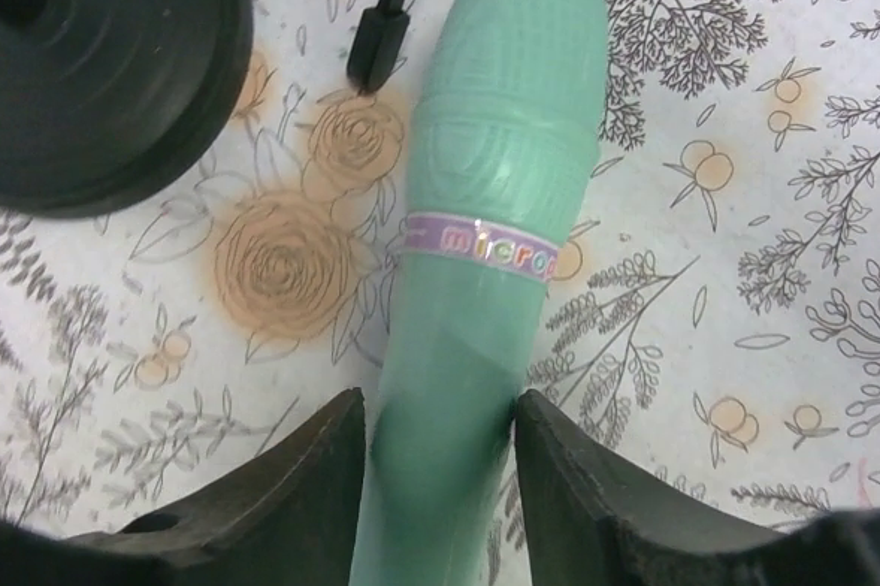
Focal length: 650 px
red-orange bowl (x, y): No red-orange bowl visible.
can see the mint-green microphone: Yep.
